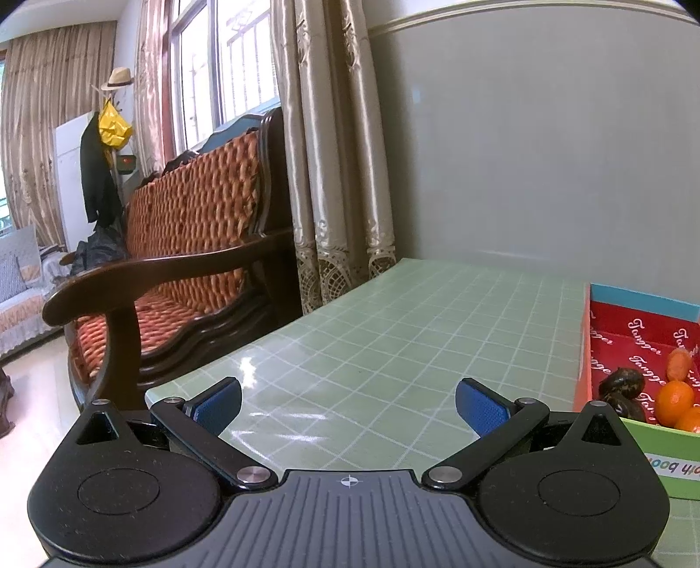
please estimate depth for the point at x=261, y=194 Roughly 73.6cm
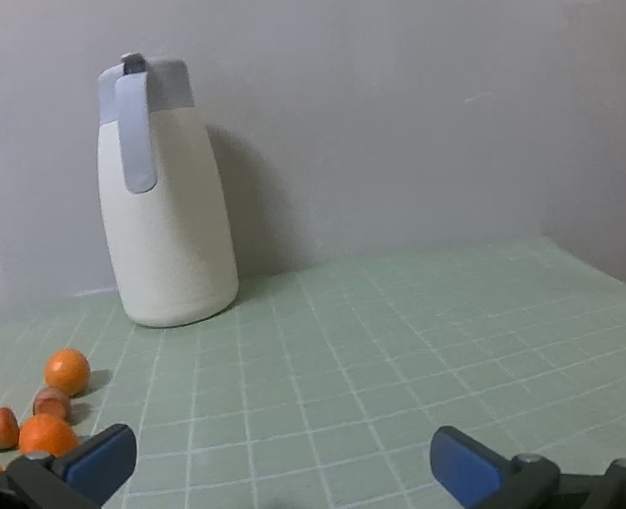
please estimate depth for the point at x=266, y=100 Roughly 51.7cm
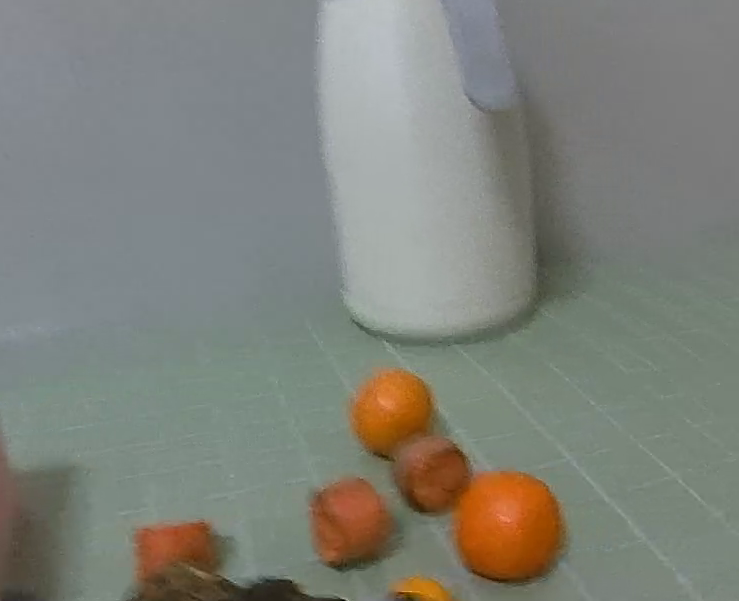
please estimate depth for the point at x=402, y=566 Roughly 26.1cm
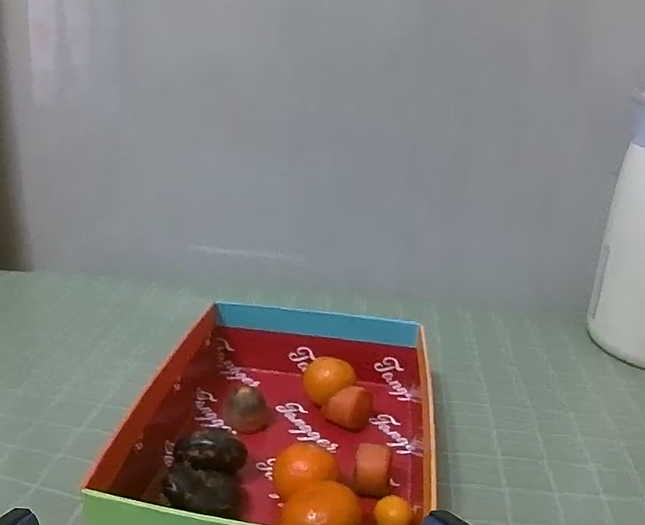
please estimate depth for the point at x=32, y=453 Roughly 33.5cm
